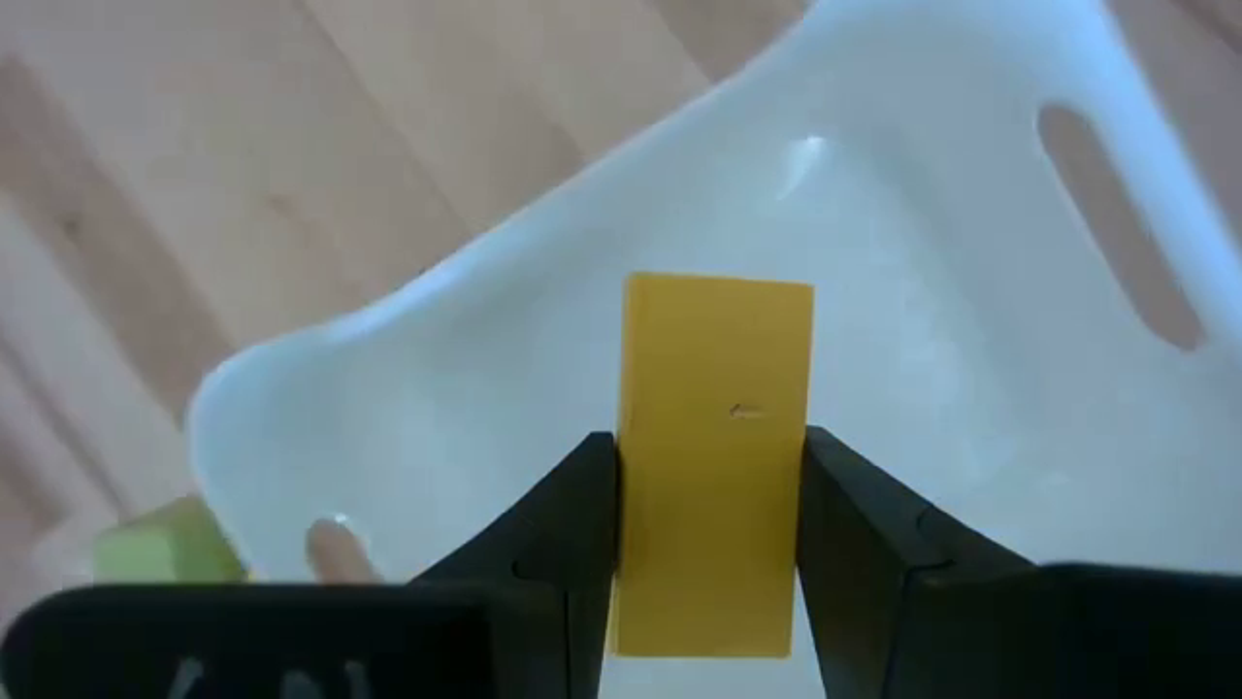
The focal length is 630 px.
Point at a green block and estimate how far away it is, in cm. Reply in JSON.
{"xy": [169, 546], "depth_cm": 20.5}
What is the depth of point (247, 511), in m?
0.226
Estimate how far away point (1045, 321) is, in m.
0.184
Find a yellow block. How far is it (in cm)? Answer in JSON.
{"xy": [719, 331], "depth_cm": 9.1}
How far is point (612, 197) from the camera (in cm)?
19.6
